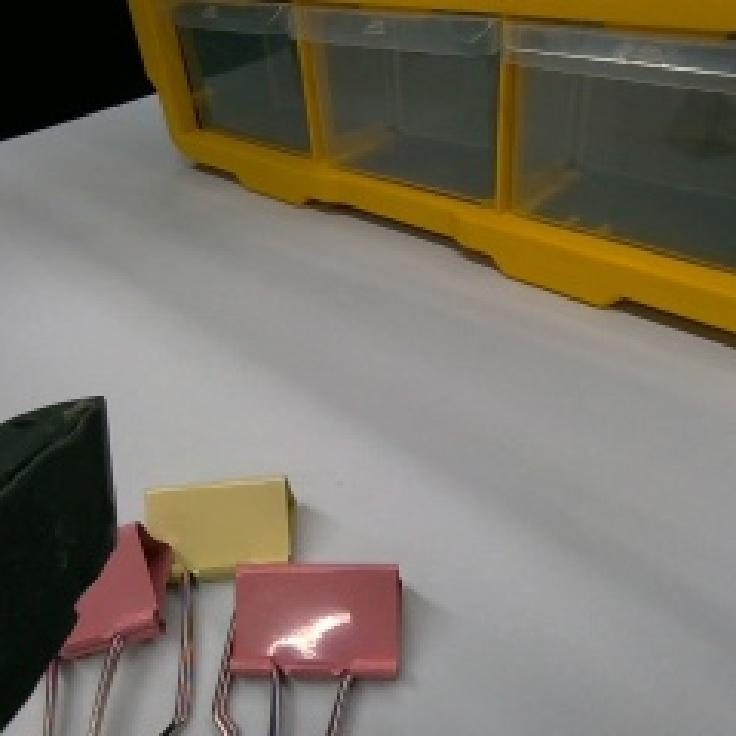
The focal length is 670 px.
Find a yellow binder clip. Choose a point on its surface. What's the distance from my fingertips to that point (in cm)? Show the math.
Where the fingertips would meet: pixel (423, 407), depth ≈ 11.2 cm
Yellow binder clip: pixel (222, 522), depth ≈ 19.0 cm
Forward = object depth - fingertip depth = 19.0 - 11.2 = 7.8 cm
Right of the fingertips ≈ -5.1 cm
Down from the fingertips ≈ 3.8 cm
Distance = sqrt(forward^2 + right^2 + down^2) = sqrt(7.8^2 + (-5.1)^2 + 3.8^2) = 10.1 cm
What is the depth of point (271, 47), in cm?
35.5
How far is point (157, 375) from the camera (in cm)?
27.0
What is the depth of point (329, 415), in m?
0.24
